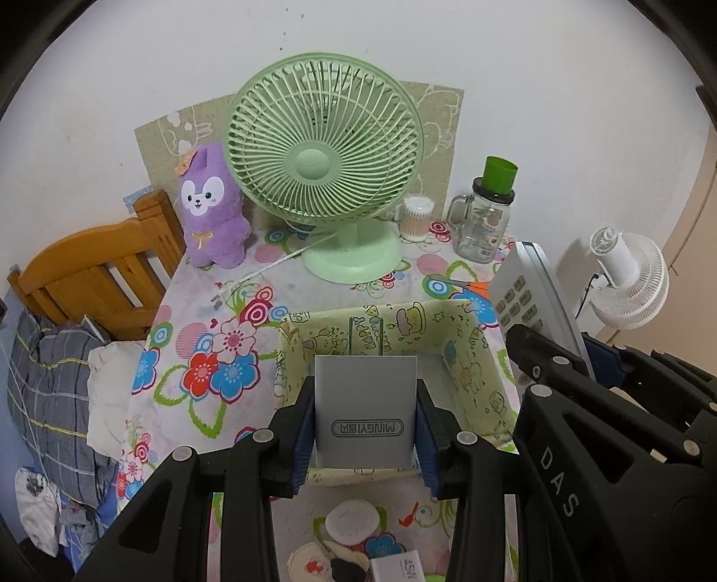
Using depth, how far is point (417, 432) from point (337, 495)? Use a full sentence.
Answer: Point (417, 432) and point (337, 495) are 212 mm apart.
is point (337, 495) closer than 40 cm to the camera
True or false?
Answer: True
